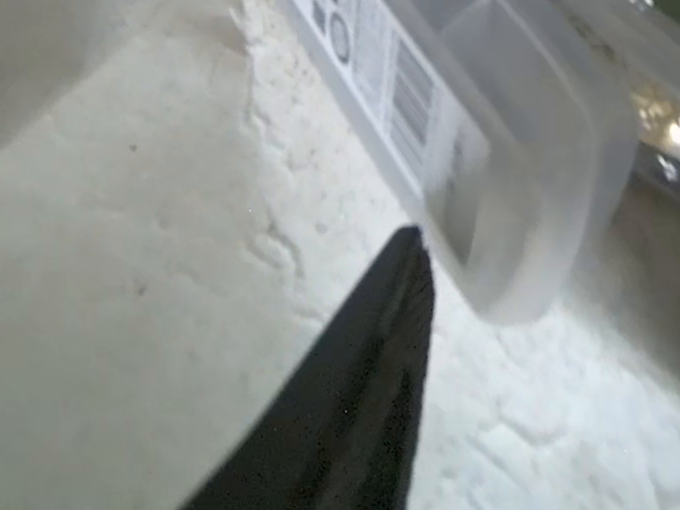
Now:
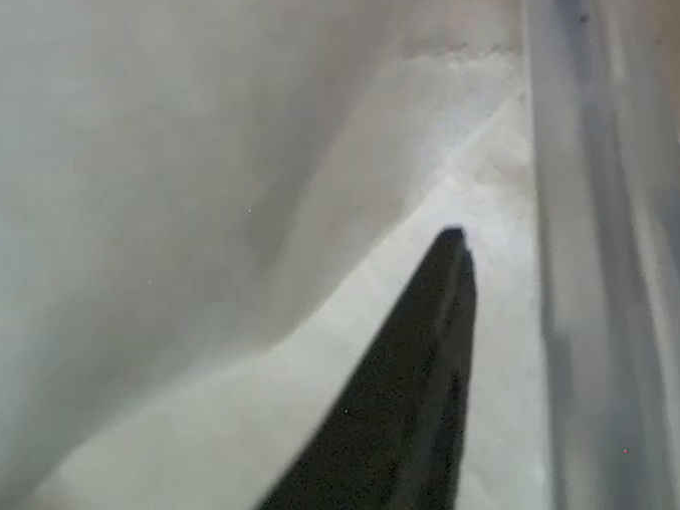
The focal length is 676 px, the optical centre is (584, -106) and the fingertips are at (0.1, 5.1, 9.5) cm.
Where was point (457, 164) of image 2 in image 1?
[142, 23]
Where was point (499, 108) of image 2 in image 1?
out of view
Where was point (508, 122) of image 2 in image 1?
out of view
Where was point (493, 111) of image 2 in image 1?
out of view
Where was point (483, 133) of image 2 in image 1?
out of view
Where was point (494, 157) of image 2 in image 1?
[184, 13]
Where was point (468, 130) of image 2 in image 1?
out of view
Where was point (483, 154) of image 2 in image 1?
[172, 12]
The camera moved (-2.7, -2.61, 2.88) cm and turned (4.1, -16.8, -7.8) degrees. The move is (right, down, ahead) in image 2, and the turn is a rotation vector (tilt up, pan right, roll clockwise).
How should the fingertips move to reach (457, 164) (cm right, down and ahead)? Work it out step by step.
Same point in image 1: (142, 23)
Lens distortion: small
With the camera's turn undone = (142, 23) rotated by (-4.1, 16.8, 7.8) degrees = (367, 12)
Parallax in y = 12 - 164 = -152 px
Pixels from centre = 12 - (-106) = 118 px
Depth = (focal length * move down - pixels from centre * move ahead) / parallax = (676 * (-2.61) - 118 * 2.88) / (-152) = (-1764.36 - 339.84) / (-152) = -2104.2 / (-152) = 13.8 cm
Right of the camera ~ -2.6 cm
Down from the camera ~ 5.1 cm
From the fingertips = (right, down, depth) - fingertips = (-2.6, 5.1, 13.8) - (0.1, 5.1, 9.5) = (-2.7, 0.0, 4.3) cm
Would closing now pinch that exact spot? no
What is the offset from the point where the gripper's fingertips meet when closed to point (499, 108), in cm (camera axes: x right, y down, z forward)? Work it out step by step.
Same point in image 1: out of view, so can't triangulate
Depth by eye ~ 13.9 cm
Right of the camera ~ -1.7 cm
Down from the camera ~ 4.1 cm
From the fingertips = (right, down, depth) - fingertips = (-1.7, 4.1, 13.9) - (0.1, 5.1, 9.5) = (-1.8, -1.0, 4.4) cm
Would closing now pinch that exact spot? no
